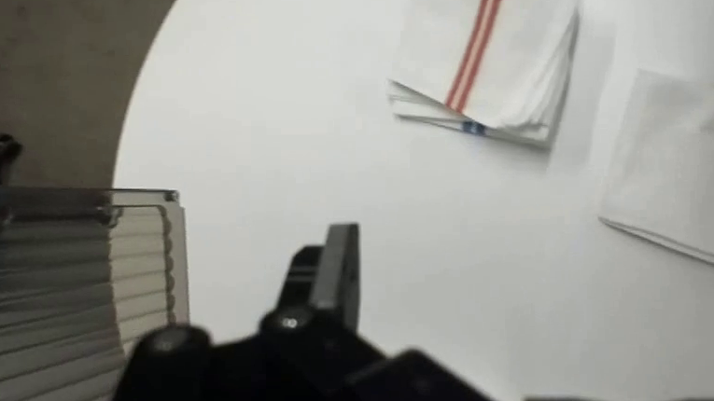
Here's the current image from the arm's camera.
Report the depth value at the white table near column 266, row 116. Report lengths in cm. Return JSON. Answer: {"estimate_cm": 77.9}
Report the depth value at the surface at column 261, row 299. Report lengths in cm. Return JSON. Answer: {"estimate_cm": 78.2}
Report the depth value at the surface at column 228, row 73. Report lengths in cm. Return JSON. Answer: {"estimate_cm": 79.7}
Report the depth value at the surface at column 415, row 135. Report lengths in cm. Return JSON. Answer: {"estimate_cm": 71.2}
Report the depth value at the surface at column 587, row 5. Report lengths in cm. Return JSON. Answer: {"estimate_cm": 64.5}
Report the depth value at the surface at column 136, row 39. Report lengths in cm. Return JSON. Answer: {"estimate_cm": 181.4}
